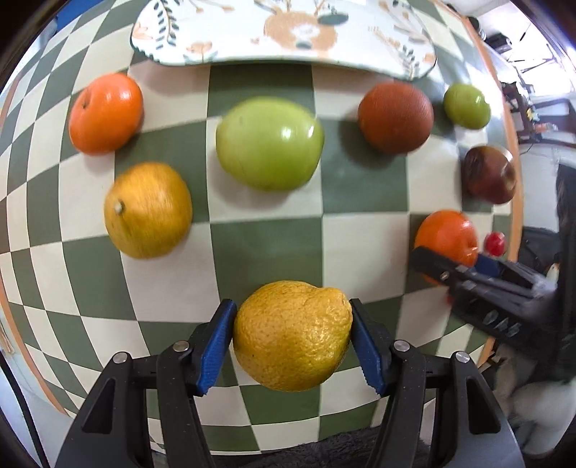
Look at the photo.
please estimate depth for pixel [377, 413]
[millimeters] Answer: 214 millimeters.
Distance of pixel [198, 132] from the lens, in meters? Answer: 0.130 meters.
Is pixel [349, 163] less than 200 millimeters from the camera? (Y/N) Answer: Y.
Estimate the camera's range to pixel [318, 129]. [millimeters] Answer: 105 millimeters.
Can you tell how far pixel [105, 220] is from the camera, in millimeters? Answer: 89 millimeters.
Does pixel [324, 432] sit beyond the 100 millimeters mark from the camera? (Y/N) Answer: Y.
